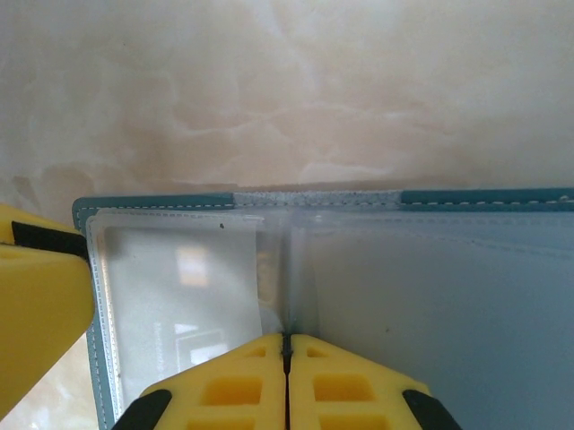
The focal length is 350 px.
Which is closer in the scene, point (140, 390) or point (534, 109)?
point (534, 109)

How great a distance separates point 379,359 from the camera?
8.6cm

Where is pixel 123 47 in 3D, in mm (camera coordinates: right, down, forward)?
(-47, -49, 99)

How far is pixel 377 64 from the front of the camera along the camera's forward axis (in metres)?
0.08

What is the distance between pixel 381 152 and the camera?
0.08 m

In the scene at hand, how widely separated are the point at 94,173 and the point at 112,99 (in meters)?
0.02

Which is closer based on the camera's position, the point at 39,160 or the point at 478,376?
the point at 478,376

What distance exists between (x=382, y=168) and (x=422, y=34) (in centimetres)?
2.9

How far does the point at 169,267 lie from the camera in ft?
0.34

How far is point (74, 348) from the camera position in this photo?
0.432 feet

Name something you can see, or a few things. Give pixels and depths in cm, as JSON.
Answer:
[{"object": "white card", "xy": [170, 287], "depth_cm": 10.3}]

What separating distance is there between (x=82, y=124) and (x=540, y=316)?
0.13m

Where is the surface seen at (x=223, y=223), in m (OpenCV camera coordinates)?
(-0.017, 0.001, 0.095)

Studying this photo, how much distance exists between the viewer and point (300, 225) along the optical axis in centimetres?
8.8

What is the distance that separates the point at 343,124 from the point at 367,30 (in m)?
0.02

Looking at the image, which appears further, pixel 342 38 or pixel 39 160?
pixel 39 160

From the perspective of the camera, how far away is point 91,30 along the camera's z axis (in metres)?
0.10

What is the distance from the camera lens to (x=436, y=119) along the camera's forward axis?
2.93 inches
